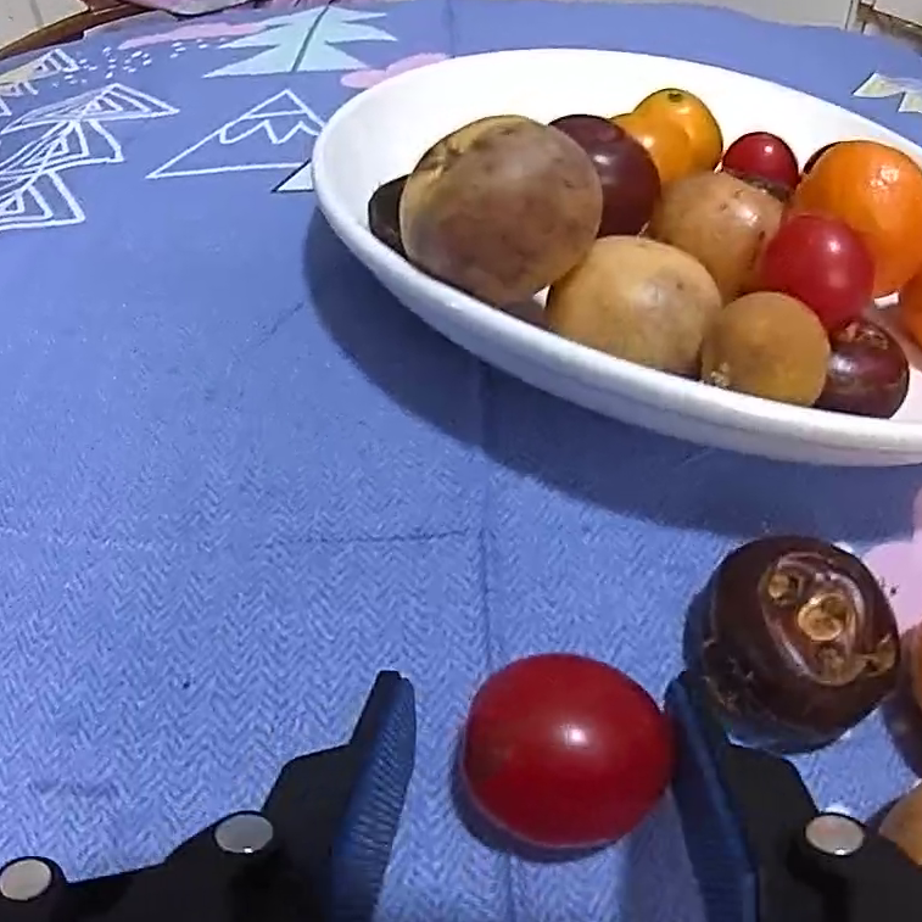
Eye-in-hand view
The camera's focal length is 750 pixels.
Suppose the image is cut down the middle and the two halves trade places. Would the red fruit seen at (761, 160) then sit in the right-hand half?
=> no
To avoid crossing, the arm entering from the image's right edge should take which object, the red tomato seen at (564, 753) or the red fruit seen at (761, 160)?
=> the red fruit
